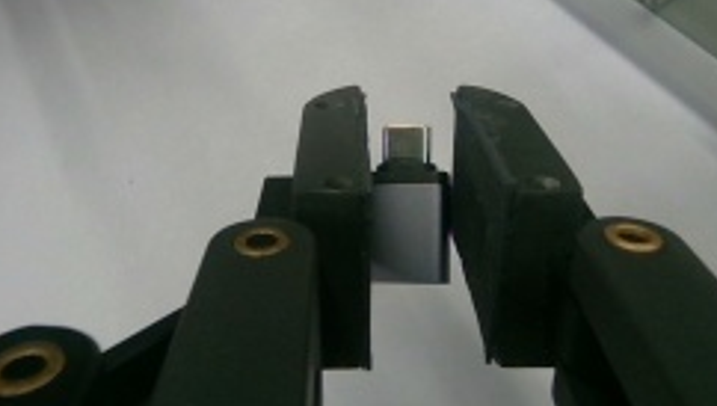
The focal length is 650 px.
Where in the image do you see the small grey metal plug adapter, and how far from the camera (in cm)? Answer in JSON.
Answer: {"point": [413, 205], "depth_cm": 9.5}
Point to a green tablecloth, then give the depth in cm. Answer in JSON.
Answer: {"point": null, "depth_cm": null}
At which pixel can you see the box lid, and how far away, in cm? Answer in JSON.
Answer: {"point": null, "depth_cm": null}
